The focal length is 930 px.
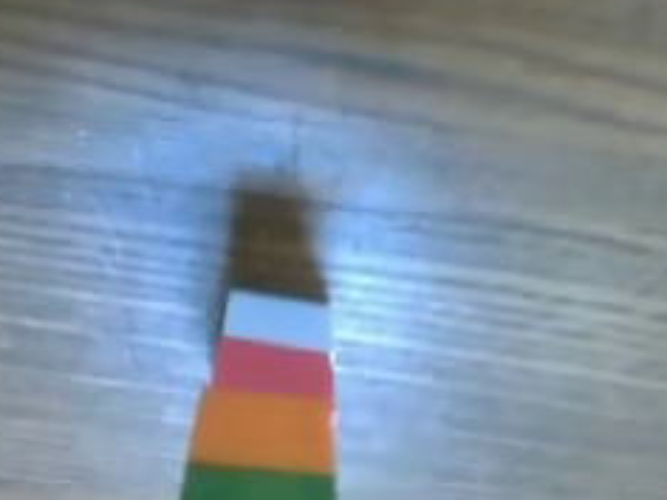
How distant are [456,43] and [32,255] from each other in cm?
11.2

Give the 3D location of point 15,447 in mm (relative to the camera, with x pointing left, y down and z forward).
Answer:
(86, 53, 241)

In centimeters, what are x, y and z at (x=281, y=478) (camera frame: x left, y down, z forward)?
(0.9, 3.8, 15.4)

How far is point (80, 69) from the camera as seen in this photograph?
0.684ft

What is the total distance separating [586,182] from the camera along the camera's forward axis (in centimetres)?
22.5

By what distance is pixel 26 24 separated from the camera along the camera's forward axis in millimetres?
204

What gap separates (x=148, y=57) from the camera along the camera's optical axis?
20.9 cm

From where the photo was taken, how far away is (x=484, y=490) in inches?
9.93

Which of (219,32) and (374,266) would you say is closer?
(219,32)

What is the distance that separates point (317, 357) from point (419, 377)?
0.150 feet

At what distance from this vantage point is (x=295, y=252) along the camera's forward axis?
0.227 m

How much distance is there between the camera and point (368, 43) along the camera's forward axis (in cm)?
21.1

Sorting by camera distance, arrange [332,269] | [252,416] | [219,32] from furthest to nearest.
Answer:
[332,269] → [219,32] → [252,416]

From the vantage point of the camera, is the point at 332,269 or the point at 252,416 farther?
the point at 332,269

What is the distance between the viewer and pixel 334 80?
0.699ft

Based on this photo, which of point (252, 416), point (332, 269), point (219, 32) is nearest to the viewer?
point (252, 416)

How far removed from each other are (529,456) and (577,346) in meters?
0.034

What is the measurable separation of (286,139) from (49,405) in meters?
0.094

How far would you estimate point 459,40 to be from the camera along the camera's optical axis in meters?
0.212

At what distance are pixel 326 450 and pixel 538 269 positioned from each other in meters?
0.089

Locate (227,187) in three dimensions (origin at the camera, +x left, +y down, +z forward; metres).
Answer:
(0.026, -0.015, 0.220)

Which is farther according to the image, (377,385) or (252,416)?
(377,385)
